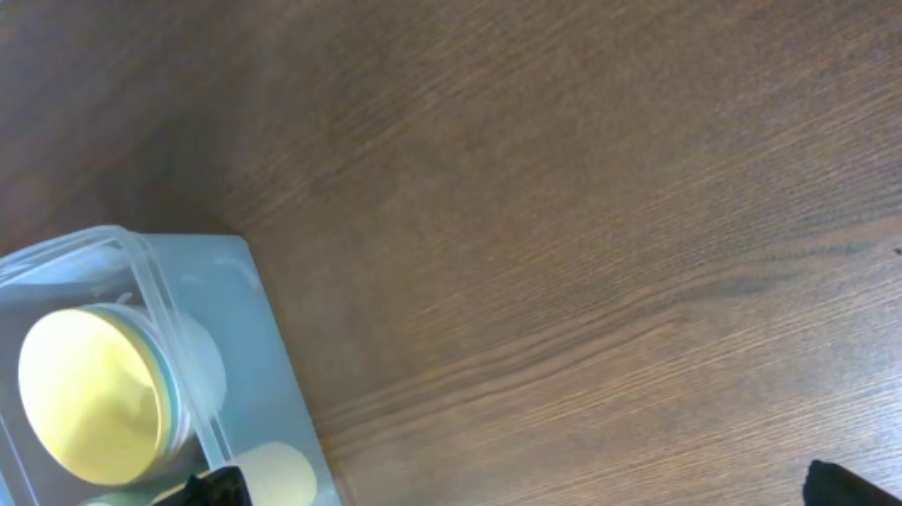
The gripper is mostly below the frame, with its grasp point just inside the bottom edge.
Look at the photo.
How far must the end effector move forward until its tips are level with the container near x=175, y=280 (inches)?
8.3 inches
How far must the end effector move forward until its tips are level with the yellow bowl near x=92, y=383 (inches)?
8.9 inches
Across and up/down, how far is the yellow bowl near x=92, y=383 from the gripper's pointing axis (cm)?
27.9 centimeters left, 12.9 centimeters down
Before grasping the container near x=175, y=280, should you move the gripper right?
Nope
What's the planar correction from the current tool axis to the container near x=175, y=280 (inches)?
7.6 inches left, 1.9 inches down
